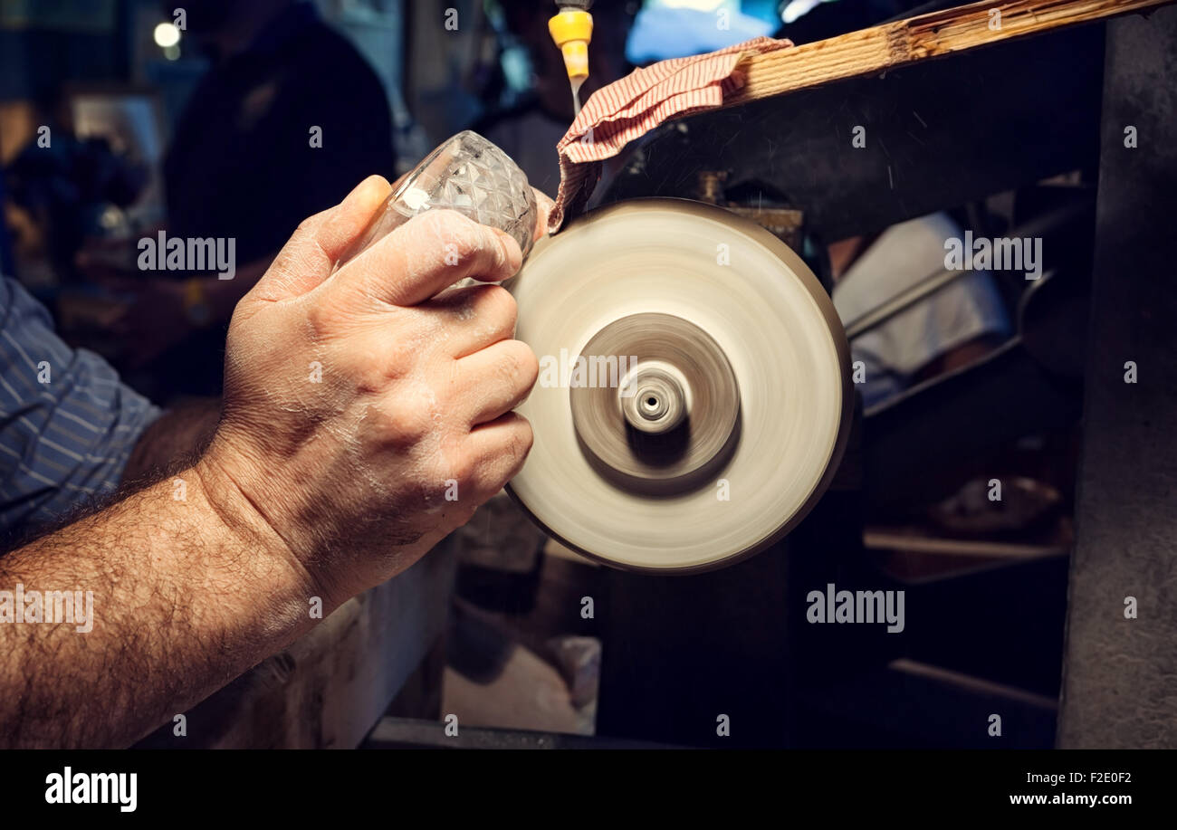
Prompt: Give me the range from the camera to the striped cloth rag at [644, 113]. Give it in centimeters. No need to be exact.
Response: Estimated at 45 cm.

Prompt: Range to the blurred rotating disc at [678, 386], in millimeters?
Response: The depth is 462 mm.

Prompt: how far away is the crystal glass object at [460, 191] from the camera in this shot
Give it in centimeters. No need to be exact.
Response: 45 cm, roughly.

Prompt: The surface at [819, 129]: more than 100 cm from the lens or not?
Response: no

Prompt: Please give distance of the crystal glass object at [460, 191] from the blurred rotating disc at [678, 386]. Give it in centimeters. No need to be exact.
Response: Looks like 12 cm.

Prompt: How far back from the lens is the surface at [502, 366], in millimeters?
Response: Looks like 440 mm.

